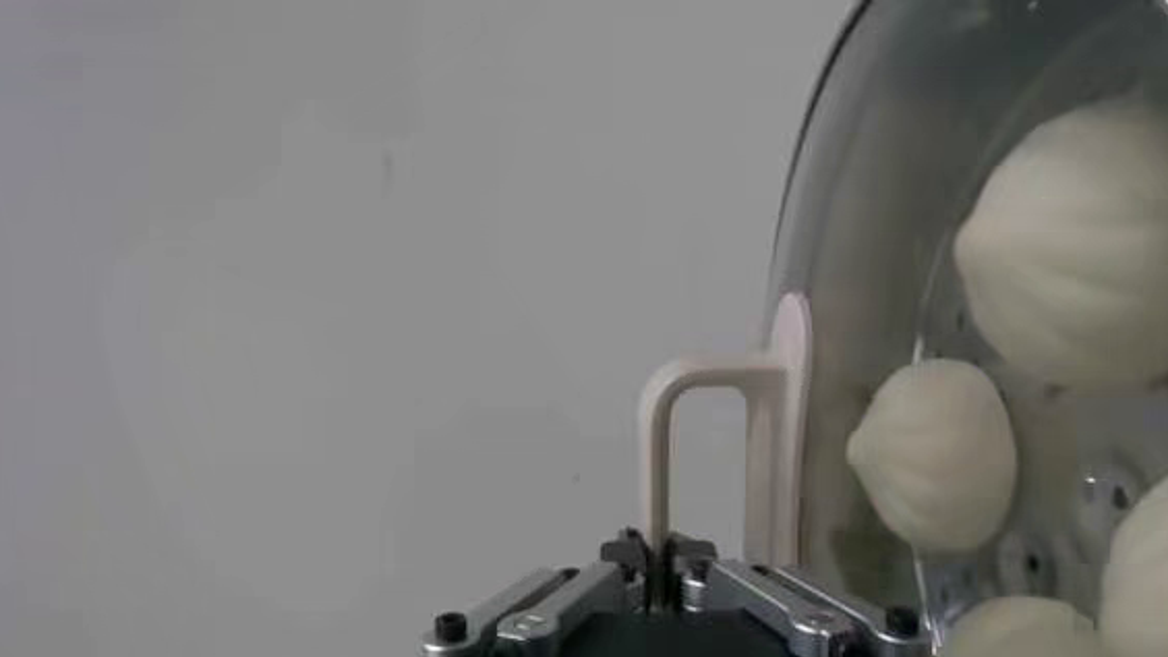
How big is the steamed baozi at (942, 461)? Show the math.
True size ≈ 7.3 cm
Opposite edges: (892, 373), (986, 539)
Apparent size = √((986 - 892)² + (539 - 373)²) = 191 px
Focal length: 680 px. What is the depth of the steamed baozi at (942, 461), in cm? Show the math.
Depth = focal length × true size / apparent size = 680 × 7.3 / 191 = 26.0 cm
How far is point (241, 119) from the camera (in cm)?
47.7
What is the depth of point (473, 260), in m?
0.488
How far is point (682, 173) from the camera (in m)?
0.483
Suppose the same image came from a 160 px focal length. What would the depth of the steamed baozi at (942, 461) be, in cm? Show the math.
Depth = focal length × true size / apparent size = 160 × 7.3 / 191 = 6.1 cm
